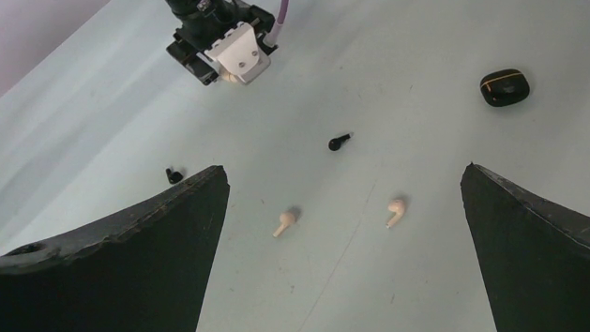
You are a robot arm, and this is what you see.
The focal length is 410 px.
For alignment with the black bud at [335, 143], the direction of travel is left.
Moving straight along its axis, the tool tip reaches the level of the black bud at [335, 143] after 216 millimetres.
